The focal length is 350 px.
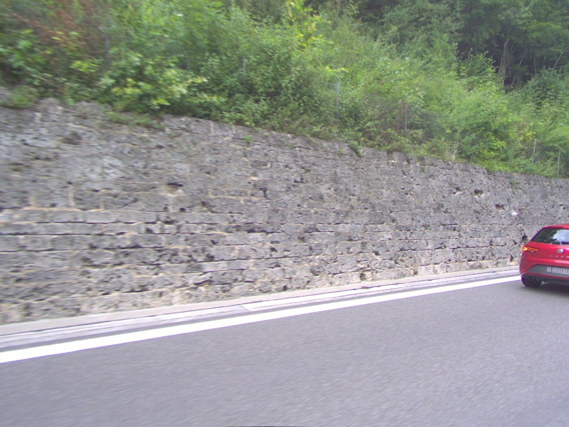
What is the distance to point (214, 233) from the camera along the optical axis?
6.03 metres

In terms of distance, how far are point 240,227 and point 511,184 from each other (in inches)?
432

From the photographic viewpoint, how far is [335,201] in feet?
25.9

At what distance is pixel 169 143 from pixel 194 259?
198 centimetres

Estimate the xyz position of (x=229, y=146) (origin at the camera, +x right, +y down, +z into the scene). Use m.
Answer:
(-1.05, -1.22, 6.67)

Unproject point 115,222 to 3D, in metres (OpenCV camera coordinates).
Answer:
(-2.58, 0.13, 5.23)

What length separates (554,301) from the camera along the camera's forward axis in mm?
6277

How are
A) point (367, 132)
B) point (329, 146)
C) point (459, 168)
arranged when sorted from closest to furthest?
point (329, 146)
point (367, 132)
point (459, 168)

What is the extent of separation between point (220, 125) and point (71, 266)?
348 centimetres

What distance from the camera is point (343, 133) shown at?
8.98 m

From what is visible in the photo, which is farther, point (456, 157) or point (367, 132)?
point (456, 157)

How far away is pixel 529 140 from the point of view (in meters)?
15.0

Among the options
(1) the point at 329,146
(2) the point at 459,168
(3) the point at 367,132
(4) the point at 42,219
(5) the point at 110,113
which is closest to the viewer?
(4) the point at 42,219

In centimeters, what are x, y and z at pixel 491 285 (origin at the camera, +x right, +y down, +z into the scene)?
(411, 138, 717)

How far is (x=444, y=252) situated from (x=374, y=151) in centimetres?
328

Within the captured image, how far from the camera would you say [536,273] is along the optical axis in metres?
6.50

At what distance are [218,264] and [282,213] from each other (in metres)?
1.69

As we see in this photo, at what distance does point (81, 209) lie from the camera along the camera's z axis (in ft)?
16.4

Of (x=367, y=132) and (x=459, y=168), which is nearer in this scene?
(x=367, y=132)

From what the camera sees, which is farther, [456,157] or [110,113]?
[456,157]

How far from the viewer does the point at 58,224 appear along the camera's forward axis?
479 centimetres

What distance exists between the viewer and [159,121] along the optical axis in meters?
5.98

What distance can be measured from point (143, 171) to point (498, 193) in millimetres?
11489
